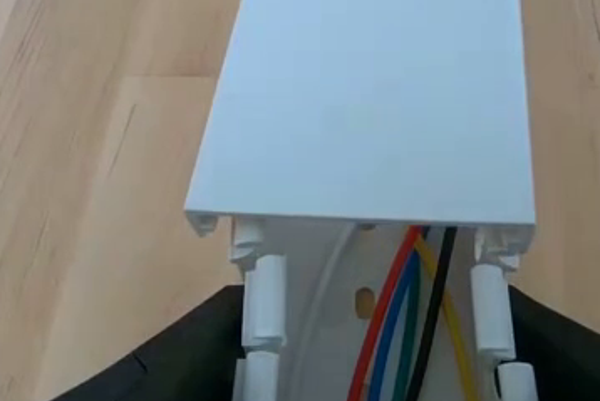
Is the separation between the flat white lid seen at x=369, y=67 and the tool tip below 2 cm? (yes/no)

no

